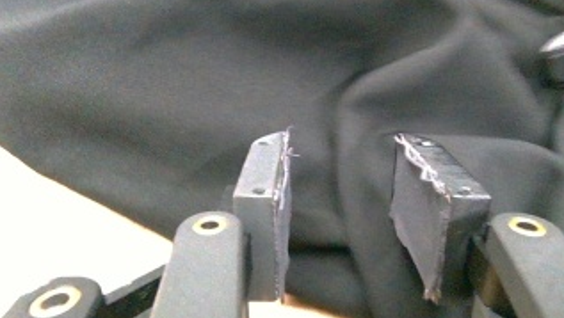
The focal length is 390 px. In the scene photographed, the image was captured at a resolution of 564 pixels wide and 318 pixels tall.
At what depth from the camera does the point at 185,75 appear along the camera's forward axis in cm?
14.8

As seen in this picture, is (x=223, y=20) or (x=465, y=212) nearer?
(x=465, y=212)

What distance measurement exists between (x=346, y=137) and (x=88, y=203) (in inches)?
3.41

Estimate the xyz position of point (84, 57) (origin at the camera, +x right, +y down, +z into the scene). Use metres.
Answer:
(-0.072, -0.037, 0.144)

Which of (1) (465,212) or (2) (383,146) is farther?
(2) (383,146)

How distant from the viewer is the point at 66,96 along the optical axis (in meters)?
0.134

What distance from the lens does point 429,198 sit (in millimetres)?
79

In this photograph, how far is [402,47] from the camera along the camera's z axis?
16.3 cm

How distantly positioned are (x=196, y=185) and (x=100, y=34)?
7.2 centimetres

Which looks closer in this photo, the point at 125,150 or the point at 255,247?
the point at 255,247

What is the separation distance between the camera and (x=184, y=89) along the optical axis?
0.144 metres

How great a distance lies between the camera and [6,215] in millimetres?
126

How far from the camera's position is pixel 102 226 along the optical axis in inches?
4.94

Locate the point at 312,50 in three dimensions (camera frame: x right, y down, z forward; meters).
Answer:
(0.013, -0.045, 0.161)

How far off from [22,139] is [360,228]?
11.2cm

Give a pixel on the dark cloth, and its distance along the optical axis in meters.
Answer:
[194,63], 0.151 meters

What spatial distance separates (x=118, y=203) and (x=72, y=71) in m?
0.056

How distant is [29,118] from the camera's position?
0.434 ft
